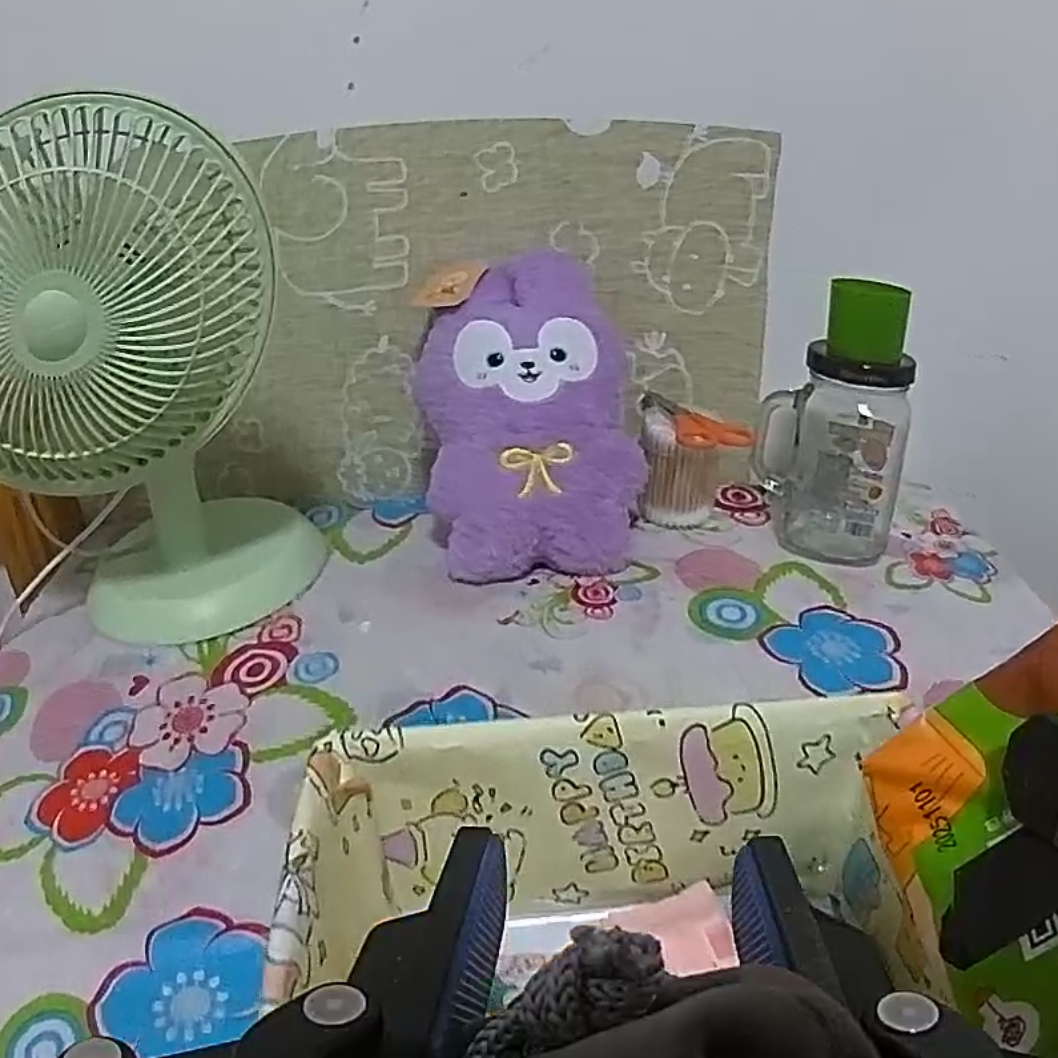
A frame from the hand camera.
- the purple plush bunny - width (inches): 4.8
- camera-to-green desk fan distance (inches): 11.3
